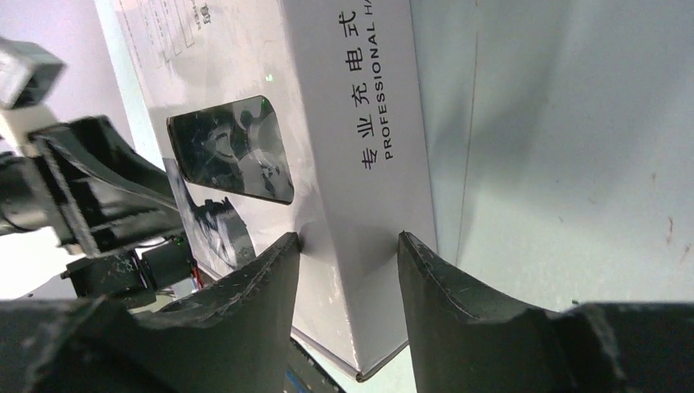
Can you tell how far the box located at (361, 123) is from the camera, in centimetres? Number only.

12.9

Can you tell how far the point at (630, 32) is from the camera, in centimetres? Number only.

9.6

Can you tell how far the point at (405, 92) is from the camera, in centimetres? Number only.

14.1

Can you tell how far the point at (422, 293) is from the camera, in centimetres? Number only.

9.9

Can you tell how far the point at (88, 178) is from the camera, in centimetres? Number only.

25.9

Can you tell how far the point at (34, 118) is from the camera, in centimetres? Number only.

26.3

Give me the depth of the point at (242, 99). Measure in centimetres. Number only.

14.5

